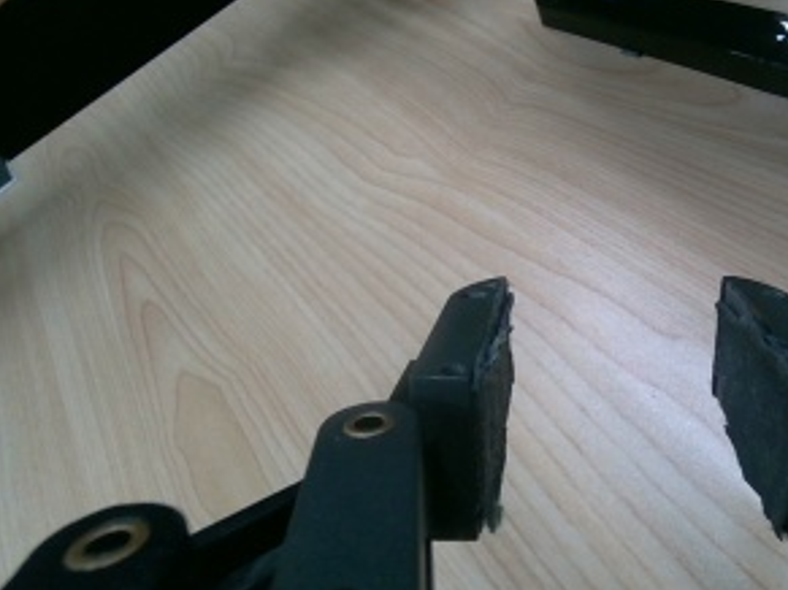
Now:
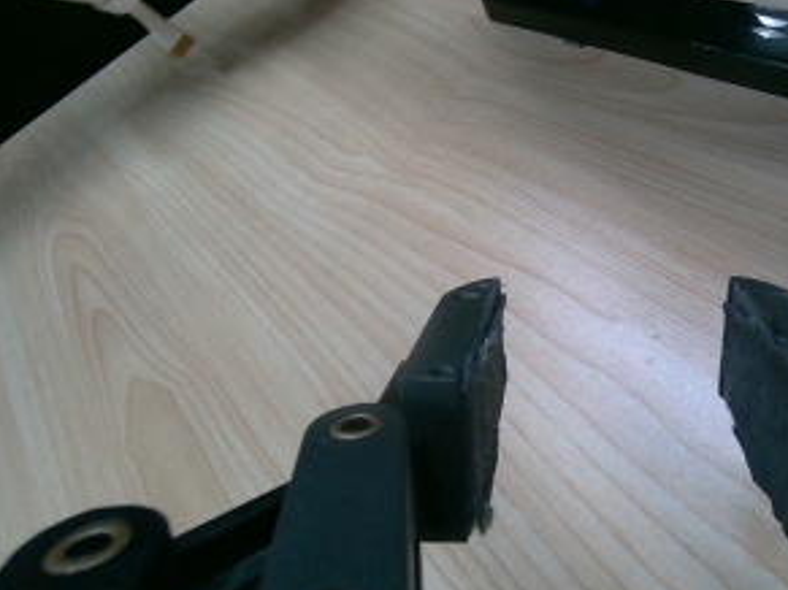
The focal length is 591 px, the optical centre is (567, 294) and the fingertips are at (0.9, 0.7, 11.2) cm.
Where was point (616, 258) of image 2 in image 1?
[676, 275]
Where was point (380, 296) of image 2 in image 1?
[432, 301]
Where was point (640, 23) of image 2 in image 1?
[701, 35]
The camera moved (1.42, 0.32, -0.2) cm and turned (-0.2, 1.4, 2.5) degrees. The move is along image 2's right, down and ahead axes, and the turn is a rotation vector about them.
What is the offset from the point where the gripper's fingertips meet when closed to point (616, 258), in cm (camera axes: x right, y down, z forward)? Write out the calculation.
Match in image 1: (676, 275)
Lens distortion: small
With the camera's turn undone = (676, 275) rotated by (0.2, -1.4, -2.5) degrees = (660, 269)
Parallax in x = 660 − 616 = 44 px
Pixels from centre = 660 − 567 = 93 px
Depth = (focal length × move right − pixels from centre × move ahead) ÷ parallax = (591 × 1.42 − 93 × (-0.2)) ÷ 44 = (839.22 − (-18.6)) ÷ 44 = 857.82 ÷ 44 = 19.5 cm
Right of the camera = (x − centre x) × depth ÷ focal length = (616 − 567) × 19.5 ÷ 591 = 1.6 cm
Down from the camera = (y − centre y) × depth ÷ focal length = (258 − 294) × 19.5 ÷ 591 = -1.2 cm
From the fingertips = (right, down, depth) − fingertips = (1.6, -1.2, 19.5) − (0.9, 0.7, 11.2) = (0.7, -1.9, 8.3) cm
Between the fingers? no
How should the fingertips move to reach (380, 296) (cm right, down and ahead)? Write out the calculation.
Match in image 1: (432, 301)
Lens distortion: small
With the camera's turn undone = (432, 301) rotated by (0.2, -1.4, -2.5) degrees = (417, 305)
Parallax in x = 417 − 380 = 37 px
Pixels from centre = 417 − 567 = -150 px
Depth = (focal length × move right − pixels from centre × move ahead) ÷ parallax = (591 × 1.42 − (-150) × (-0.2)) ÷ 37 = (839.22 − 30) ÷ 37 = 809.22 ÷ 37 = 21.9 cm
Right of the camera = (x − centre x) × depth ÷ focal length = (380 − 567) × 21.9 ÷ 591 = -6.9 cm
Down from the camera = (y − centre y) × depth ÷ focal length = (296 − 294) × 21.9 ÷ 591 = 0.1 cm
From the fingertips = (right, down, depth) − fingertips = (-6.9, 0.1, 21.9) − (0.9, 0.7, 11.2) = (-7.8, -0.6, 10.7) cm
Between the fingers? no
